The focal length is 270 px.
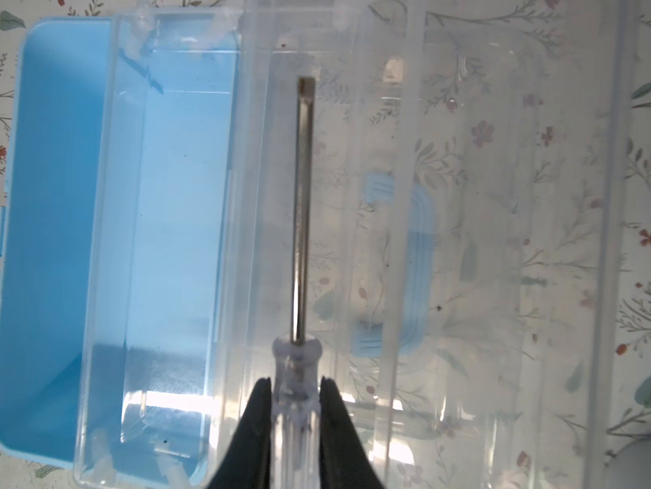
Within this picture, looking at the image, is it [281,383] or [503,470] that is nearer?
[281,383]

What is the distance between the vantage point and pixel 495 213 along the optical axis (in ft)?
0.721

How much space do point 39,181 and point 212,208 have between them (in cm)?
11.9

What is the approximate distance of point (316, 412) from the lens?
7.8 cm

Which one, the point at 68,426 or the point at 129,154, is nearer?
the point at 68,426

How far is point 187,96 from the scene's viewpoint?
0.732 feet

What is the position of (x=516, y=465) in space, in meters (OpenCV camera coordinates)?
(0.139, 0.151, 0.220)

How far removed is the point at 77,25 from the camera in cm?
15.7

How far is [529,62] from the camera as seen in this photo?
0.717ft

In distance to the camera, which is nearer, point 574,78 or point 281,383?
point 281,383

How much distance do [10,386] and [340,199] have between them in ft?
0.869

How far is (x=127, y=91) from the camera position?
0.222 meters

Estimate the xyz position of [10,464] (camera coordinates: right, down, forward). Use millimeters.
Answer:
(-300, 197, 234)

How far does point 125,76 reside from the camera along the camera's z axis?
204 mm

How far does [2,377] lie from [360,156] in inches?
11.43

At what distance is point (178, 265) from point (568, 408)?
31.5 centimetres

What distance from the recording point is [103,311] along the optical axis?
0.743 ft
